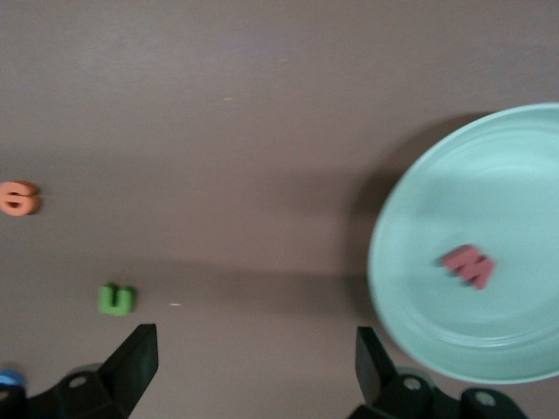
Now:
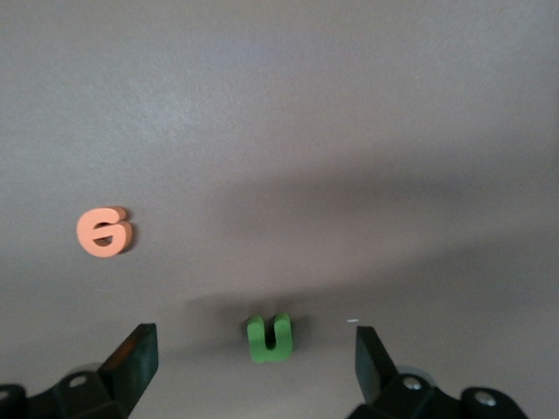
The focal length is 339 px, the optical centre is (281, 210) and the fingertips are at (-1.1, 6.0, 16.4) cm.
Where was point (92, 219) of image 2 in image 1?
[7, 188]
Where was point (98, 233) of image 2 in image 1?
[11, 198]
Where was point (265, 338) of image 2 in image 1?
[111, 298]
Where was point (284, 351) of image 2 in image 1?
[123, 310]
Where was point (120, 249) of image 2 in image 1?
[26, 212]
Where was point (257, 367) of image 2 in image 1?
[101, 315]
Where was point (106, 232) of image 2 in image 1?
[17, 199]
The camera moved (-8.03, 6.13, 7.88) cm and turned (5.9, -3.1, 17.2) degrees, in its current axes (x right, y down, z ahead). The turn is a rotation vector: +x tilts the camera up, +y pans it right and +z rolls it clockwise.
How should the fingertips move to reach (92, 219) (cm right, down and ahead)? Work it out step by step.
In image 1: (7, 188)
Lens distortion: small
Without the rotation = (7, 188) rotated by (-5.9, 3.1, -17.2) degrees = (44, 300)
Shift in y = 300 - 219 = 81 px
Pixels from centre = 300 - 210 = 90 px
Depth = (focal length × move down - pixels from centre × move ahead) / shift = (339 × 6.13 - 90 × 7.88) / 81 = (2078.07 - 709.2) / 81 = 1368.87 / 81 = 16.9 cm
Right of the camera = (x - centre x) × depth / focal length = (92 - 281) × 16.9 / 339 = -9.4 cm
Down from the camera = (y - centre y) × depth / focal length = (219 - 210) × 16.9 / 339 = 0.4 cm
Offset = (right, down, depth) - fingertips = (-9.4, 0.4, 16.9) - (-1.1, 6.0, 16.4) = (-8.3, -5.6, 0.5) cm
If I closed now, would that point be between the fingertips? no
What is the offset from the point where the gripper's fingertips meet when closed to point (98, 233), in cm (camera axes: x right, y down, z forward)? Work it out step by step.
In image 1: (11, 198)
Lens distortion: small
Without the rotation = (11, 198) rotated by (-5.9, 3.1, -17.2) degrees = (49, 308)
Shift in y = 308 - 233 = 75 px
Pixels from centre = 308 - 210 = 98 px
Depth = (focal length × move down - pixels from centre × move ahead) / shift = (339 × 6.13 - 98 × 7.88) / 75 = (2078.07 - 772.24) / 75 = 1305.83 / 75 = 17.4 cm
Right of the camera ≈ -9.5 cm
Down from the camera ≈ 1.2 cm
Offset = (right, down, depth) - fingertips = (-9.5, 1.2, 17.4) - (-1.1, 6.0, 16.4) = (-8.4, -4.8, 1.0) cm
If I closed now, would that point be between the fingertips? no
